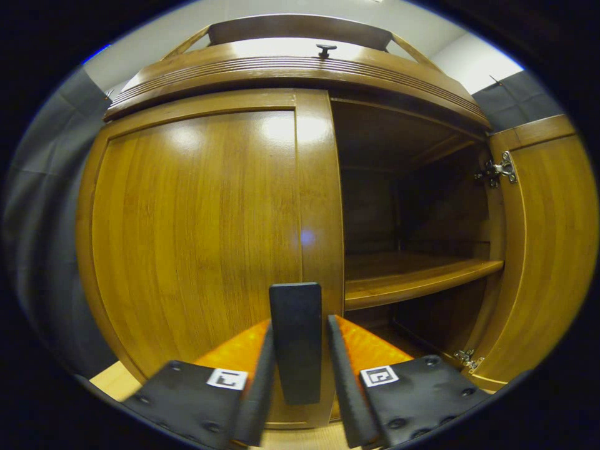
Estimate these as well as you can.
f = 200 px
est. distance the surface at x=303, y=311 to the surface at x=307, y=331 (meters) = 0.016
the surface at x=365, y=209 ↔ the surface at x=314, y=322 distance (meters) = 0.461
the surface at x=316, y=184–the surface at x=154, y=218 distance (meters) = 0.141
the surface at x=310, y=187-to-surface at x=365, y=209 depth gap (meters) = 0.368
